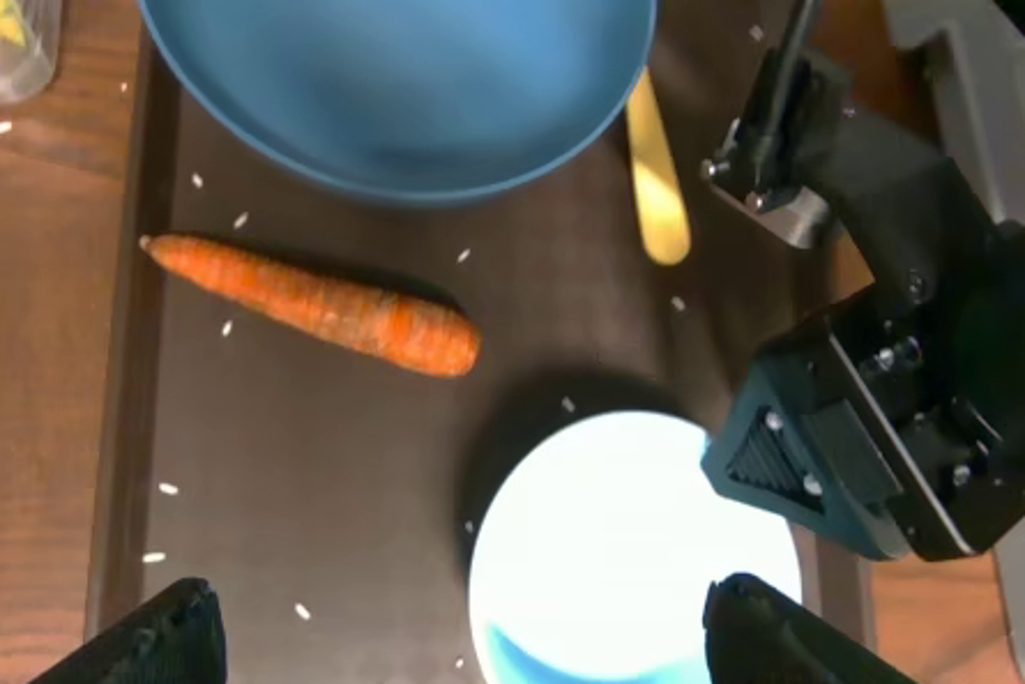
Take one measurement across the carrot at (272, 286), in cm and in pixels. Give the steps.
Actual span ≈ 13.1 cm
Edge pixels: (140, 242), (475, 354)
Apparent span = √((475 - 140)² + (354 - 242)²) = 353 px
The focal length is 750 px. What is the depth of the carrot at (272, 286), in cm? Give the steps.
Depth = focal length · actual span / apparent span = 750 · 13.1 / 353 = 27.8 cm
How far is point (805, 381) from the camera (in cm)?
19.9
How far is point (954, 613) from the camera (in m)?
0.330
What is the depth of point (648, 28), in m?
0.297
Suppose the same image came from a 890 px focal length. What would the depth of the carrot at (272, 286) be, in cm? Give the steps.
Depth = focal length · actual span / apparent span = 890 · 13.1 / 353 = 33.0 cm
